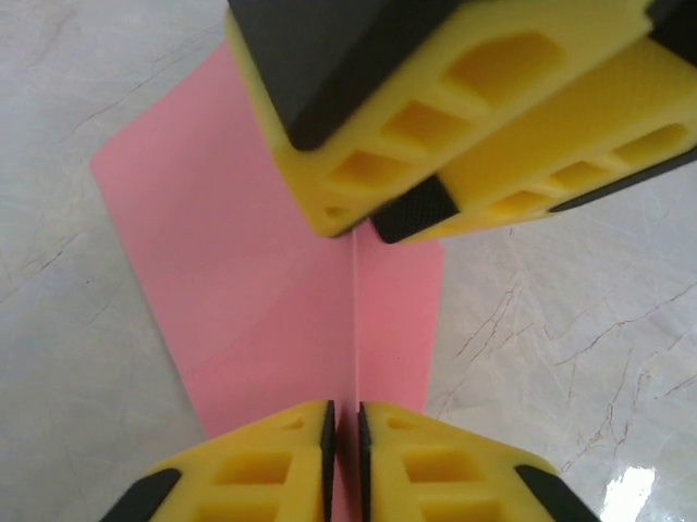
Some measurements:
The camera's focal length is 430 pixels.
Operator: How far is it from the spot at pixel 672,322 over to the spot at pixel 284,397? [millimeters] Answer in JSON.
Robot: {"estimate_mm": 130}
Operator: If I'm looking through this camera, how far away is the spot at pixel 294,421? [millimeters] Answer in JSON.
Robot: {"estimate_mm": 79}
Operator: Compute the depth of the spot at pixel 389,411 in camera coordinates. [millimeters] Answer in JSON.
Robot: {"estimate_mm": 82}
Operator: What's the distance between the spot at pixel 65,96 and the spot at pixel 389,411? [millimeters] Answer in JSON.
Robot: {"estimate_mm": 185}
Operator: In terms of depth, which comes first from the camera: the spot at pixel 616,332 or the spot at pixel 180,461? Answer in JSON.
Robot: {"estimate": "spot at pixel 180,461"}
Operator: How far away from the viewer does the spot at pixel 672,322 sit? [millimeters] Answer in JSON.
Robot: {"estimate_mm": 142}
Operator: Depth to the spot at pixel 65,96, please. [millimeters] Answer in JSON.
Robot: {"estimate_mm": 177}
Operator: What's the z-distance of the spot at pixel 284,397 from the camera? [millimeters] Answer in JSON.
Robot: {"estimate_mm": 125}
